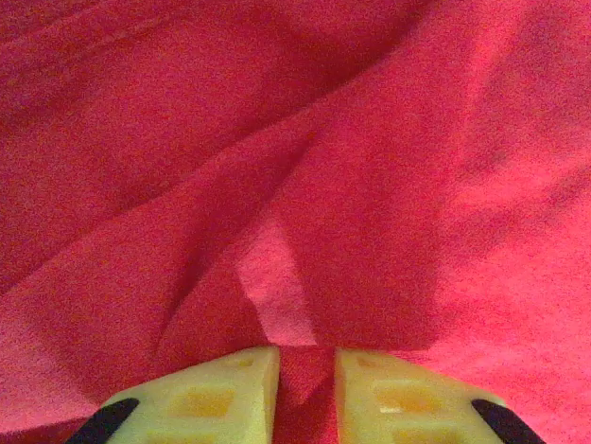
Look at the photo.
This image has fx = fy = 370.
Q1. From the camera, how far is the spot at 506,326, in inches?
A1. Approximately 3.5 inches.

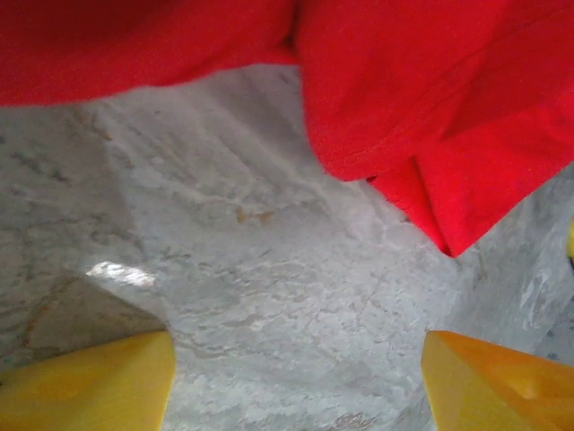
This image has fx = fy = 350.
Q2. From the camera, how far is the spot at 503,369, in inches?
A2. Approximately 2.7 inches.

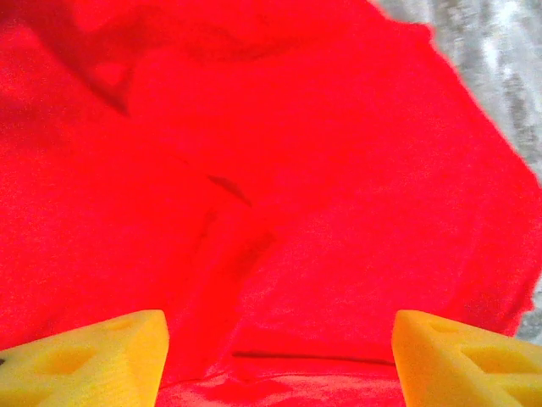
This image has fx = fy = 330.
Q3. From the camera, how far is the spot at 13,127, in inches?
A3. Approximately 5.6 inches.

